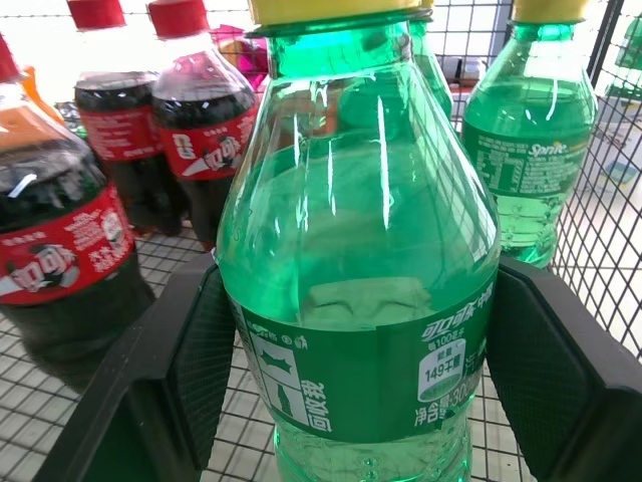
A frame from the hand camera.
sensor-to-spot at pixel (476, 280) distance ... 68mm
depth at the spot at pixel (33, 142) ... 155mm
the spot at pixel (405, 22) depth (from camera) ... 66mm
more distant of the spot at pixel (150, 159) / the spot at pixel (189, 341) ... The spot at pixel (150, 159)
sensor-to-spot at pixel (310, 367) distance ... 70mm
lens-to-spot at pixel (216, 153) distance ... 238mm
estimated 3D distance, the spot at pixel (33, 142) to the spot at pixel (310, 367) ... 154mm
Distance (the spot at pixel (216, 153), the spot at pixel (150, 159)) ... 64mm
